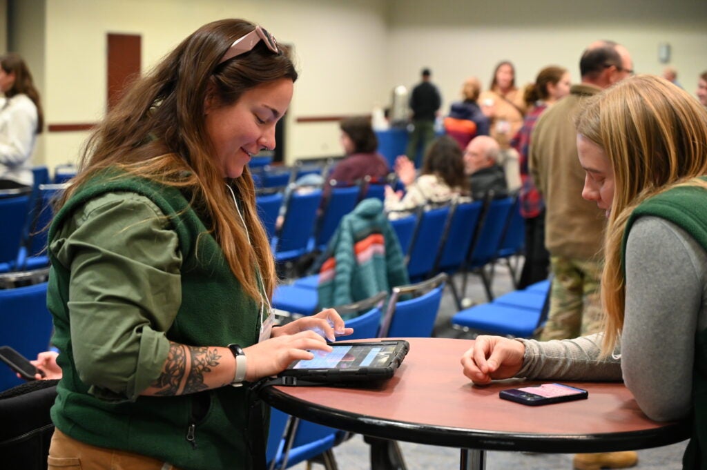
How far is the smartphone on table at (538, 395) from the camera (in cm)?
151.9
